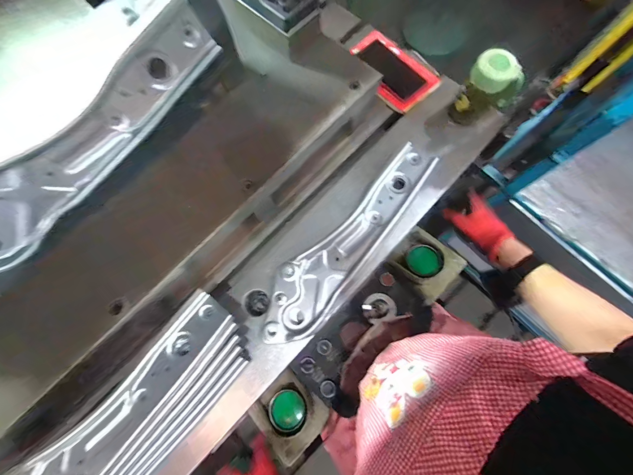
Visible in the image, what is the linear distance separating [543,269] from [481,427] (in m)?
0.314

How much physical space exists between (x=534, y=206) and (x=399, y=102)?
549mm

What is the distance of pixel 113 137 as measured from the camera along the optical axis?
14.62 inches

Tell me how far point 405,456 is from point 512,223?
33.46 inches

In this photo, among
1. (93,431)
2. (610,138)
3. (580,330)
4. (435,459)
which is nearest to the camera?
(435,459)

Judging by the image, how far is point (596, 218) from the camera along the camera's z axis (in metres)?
0.807

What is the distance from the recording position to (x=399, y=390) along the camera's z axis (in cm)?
28.5

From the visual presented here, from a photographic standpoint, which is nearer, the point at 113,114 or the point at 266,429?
the point at 113,114

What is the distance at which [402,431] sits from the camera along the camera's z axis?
0.236 m

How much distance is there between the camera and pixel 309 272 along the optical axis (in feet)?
1.582

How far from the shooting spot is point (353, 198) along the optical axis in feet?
1.950

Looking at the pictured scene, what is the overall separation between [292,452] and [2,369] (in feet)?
1.672

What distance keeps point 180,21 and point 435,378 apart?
488 millimetres

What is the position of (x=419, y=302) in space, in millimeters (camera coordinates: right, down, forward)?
(225, 142, 618)

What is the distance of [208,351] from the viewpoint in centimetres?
42.7

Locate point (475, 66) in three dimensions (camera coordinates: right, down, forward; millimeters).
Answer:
(278, -298, 495)

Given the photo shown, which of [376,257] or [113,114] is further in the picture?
[376,257]

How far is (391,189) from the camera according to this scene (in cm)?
52.5

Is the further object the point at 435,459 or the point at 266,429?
the point at 266,429

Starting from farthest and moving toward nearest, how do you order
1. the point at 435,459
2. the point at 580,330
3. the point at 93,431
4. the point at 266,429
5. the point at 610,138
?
the point at 610,138
the point at 266,429
the point at 93,431
the point at 580,330
the point at 435,459

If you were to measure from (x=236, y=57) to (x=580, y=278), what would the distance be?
1.009 m

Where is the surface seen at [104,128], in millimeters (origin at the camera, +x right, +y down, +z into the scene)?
(-269, -138, 359)

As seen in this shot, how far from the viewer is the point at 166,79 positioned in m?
0.372
